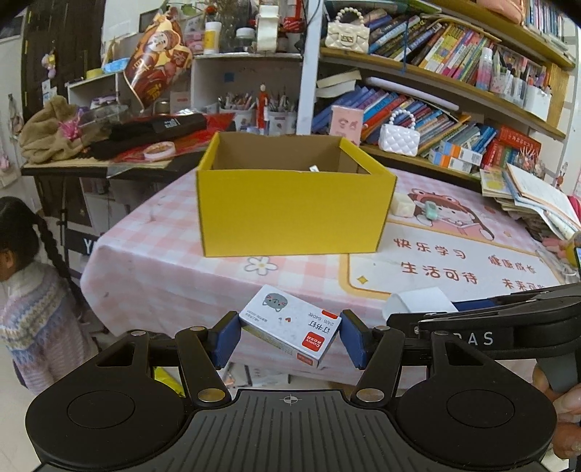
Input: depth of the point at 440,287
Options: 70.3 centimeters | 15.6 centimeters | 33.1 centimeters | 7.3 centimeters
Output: 33.1 centimeters
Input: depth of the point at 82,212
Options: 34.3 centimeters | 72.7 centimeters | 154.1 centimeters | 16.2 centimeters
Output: 154.1 centimeters
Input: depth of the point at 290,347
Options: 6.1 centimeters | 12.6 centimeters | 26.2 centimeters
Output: 12.6 centimeters
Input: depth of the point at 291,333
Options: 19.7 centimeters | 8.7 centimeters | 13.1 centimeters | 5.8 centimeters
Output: 13.1 centimeters
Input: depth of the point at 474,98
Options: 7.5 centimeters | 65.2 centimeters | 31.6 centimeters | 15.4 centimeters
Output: 65.2 centimeters
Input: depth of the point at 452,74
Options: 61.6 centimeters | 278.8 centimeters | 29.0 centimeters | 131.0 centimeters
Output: 61.6 centimeters
